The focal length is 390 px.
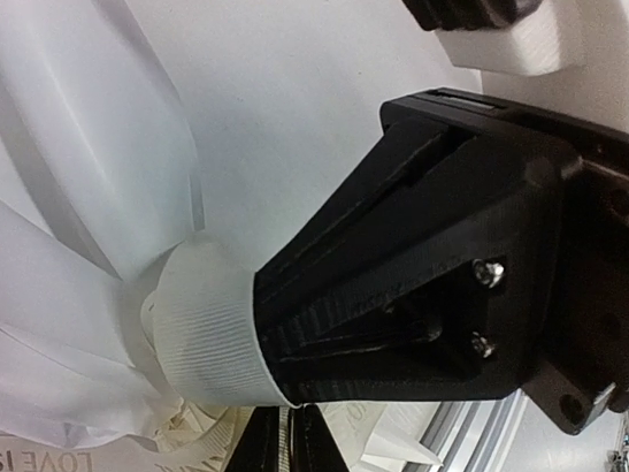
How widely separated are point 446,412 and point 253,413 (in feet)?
0.72

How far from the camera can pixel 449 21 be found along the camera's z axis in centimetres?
6.6

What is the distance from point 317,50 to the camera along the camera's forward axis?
0.884 feet

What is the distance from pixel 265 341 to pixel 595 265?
6.9cm

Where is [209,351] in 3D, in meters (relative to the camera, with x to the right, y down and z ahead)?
(-0.022, 0.025, 0.079)

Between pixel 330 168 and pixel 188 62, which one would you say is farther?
pixel 330 168

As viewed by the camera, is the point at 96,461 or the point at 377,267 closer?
the point at 377,267

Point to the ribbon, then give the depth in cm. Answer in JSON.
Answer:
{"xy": [60, 463], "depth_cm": 12.2}

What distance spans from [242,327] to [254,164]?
0.15 m

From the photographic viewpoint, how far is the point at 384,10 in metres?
0.35

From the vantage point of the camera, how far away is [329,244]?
3.22 inches

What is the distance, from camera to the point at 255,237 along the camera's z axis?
0.671ft

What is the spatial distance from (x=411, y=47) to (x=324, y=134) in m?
0.18

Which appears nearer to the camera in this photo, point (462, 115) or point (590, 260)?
point (590, 260)

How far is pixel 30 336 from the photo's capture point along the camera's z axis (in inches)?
3.36

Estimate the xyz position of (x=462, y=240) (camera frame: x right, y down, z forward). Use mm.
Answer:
(26, 1, 66)

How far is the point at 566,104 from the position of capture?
7.6 cm

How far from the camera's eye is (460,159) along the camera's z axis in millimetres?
79
